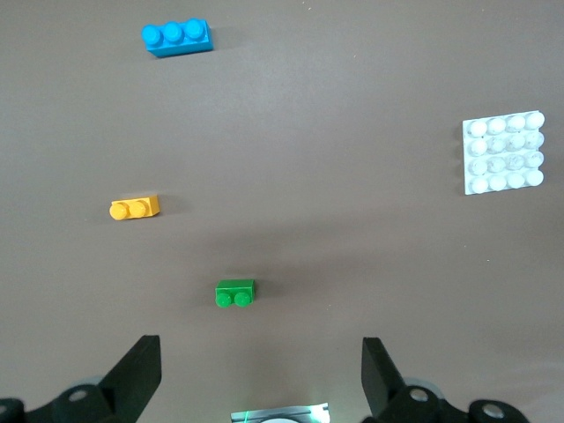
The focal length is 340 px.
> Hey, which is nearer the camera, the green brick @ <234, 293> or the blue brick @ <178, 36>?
the blue brick
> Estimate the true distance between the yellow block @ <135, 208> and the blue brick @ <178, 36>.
26.6 cm
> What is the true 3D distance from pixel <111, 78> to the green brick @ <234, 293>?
40.6 cm
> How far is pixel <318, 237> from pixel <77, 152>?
43.5 cm
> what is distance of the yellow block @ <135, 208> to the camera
53.7 cm
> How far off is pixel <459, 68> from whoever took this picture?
55.5 cm
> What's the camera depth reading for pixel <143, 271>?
61.3 cm
